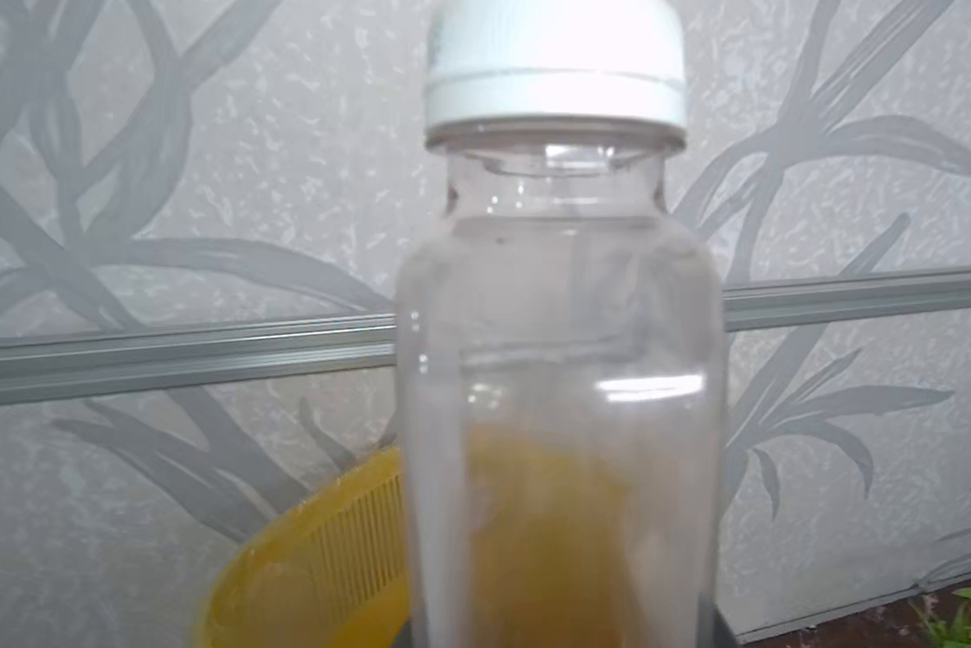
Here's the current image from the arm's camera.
Tell me how far the end effector's fingertips are from the white cap.
about 8.1 centimeters

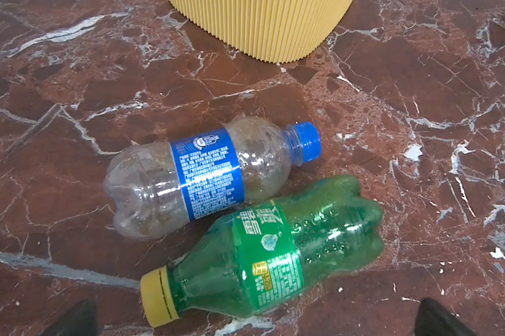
Tell me how far the end effector's fingertips are from the green bottle.
about 9.8 centimeters

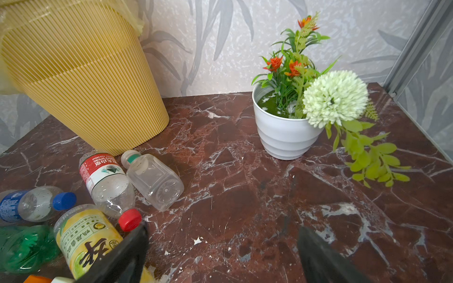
Tell me how far the end effector's fingertips are from the yellow bin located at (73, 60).
about 33.7 centimeters

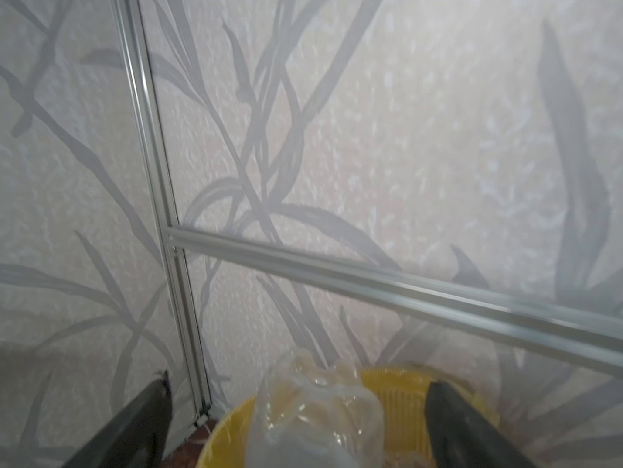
Tell me how far the end effector's fingertips are from the yellow ribbed bin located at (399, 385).
about 26.0 centimeters

